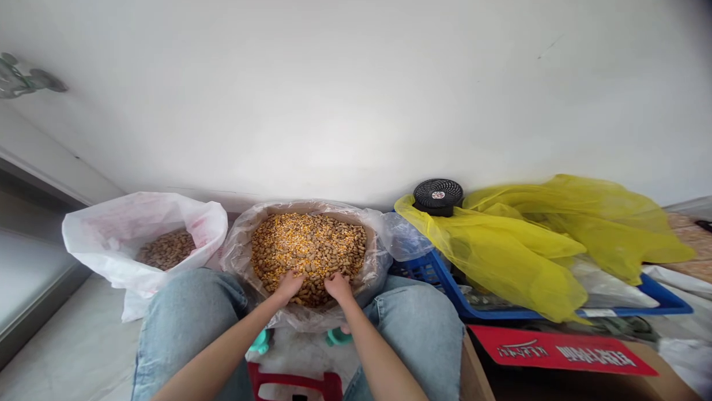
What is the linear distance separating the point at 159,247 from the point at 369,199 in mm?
901

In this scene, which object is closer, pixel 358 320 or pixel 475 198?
pixel 358 320

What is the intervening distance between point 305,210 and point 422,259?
18.20 inches

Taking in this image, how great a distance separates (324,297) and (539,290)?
521mm

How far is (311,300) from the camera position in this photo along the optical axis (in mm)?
513

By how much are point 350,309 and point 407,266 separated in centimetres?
34.8

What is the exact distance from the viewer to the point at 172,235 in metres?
0.630

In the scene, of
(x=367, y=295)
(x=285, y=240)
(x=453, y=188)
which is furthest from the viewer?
(x=453, y=188)

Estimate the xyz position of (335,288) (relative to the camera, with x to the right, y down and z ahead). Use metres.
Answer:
(-0.051, 0.279, 0.434)

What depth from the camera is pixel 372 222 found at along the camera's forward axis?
66.6 cm

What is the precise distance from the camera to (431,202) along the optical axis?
0.710 meters

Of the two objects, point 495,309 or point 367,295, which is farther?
point 495,309

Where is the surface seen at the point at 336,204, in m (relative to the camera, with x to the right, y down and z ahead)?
(-0.084, 0.022, 0.725)

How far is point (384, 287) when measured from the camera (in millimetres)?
575

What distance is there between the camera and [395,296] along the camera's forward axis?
0.407 meters

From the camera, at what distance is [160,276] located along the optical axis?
1.044 ft

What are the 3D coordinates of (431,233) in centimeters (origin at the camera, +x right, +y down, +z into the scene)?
(20.1, 12.5, 56.7)

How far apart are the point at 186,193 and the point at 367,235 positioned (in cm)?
74.3

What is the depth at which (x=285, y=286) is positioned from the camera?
1.232ft

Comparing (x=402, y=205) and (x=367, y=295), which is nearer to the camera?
(x=367, y=295)

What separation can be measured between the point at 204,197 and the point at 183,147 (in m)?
0.251

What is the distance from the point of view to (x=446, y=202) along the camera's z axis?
0.712 m

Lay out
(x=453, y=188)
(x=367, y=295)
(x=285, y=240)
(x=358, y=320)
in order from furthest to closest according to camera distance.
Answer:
(x=453, y=188)
(x=285, y=240)
(x=367, y=295)
(x=358, y=320)
